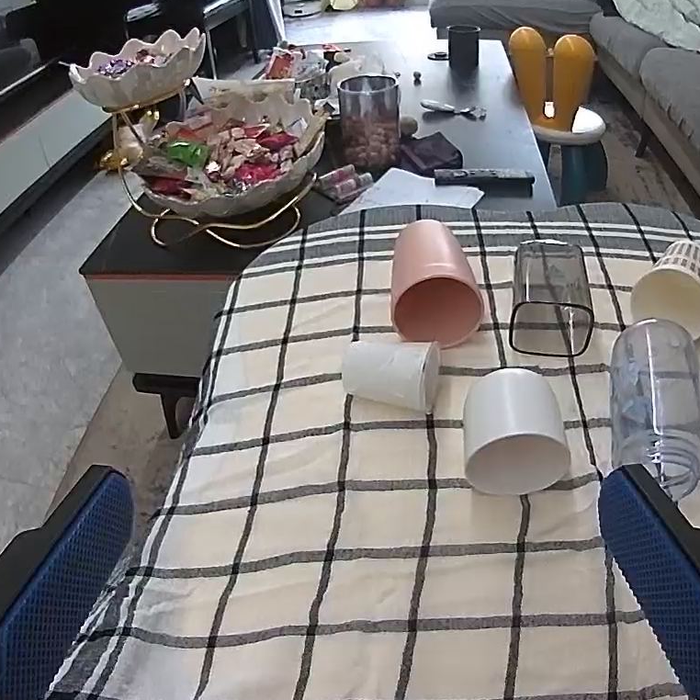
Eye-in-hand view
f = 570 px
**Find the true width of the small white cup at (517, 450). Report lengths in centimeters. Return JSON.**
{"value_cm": 6.2}

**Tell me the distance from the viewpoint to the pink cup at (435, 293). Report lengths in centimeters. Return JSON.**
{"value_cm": 46.1}

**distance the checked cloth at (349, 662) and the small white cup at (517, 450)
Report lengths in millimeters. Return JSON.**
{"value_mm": 160}

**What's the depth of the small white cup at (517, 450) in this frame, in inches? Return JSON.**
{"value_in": 12.8}

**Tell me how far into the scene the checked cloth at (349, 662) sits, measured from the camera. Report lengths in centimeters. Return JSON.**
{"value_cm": 27.5}

